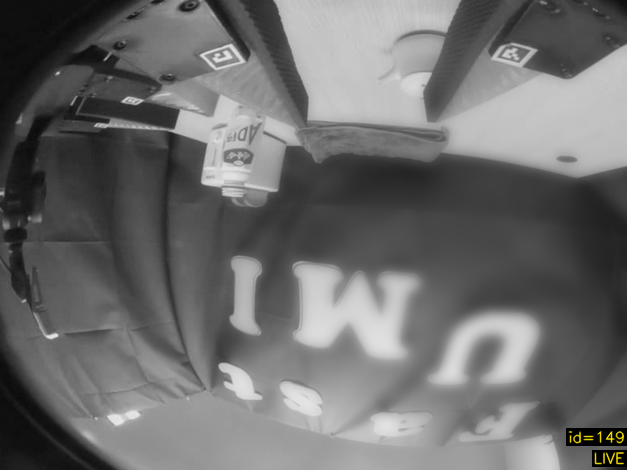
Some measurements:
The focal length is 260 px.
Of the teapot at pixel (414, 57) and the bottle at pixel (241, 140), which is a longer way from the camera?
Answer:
the bottle
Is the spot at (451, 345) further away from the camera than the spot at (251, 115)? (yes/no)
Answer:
yes
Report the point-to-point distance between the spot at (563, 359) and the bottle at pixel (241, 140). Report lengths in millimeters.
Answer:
1243 millimeters
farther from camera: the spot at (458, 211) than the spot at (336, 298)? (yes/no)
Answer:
no
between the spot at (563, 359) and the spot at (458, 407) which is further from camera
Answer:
the spot at (458, 407)
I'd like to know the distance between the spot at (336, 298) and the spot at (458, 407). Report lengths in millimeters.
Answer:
750 millimeters
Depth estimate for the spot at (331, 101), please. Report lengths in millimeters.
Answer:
425 millimeters
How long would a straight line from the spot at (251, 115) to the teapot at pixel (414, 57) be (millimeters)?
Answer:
295 millimeters
